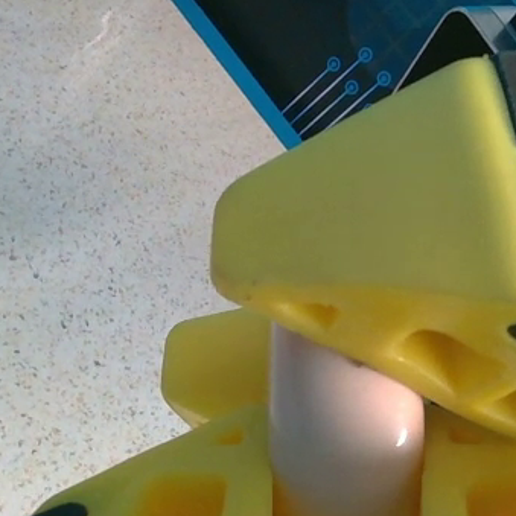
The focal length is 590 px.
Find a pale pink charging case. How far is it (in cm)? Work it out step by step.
Pixel: (346, 439)
Edge pixels: (270, 456), (422, 456)
Apparent size = 422 - 270 = 152 px
True size ≈ 1.8 cm
Distance = focal length × true size / apparent size = 590 × 1.8 / 152 = 7.0 cm
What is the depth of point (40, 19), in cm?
51.9
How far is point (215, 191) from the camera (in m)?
0.56
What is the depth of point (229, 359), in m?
0.11
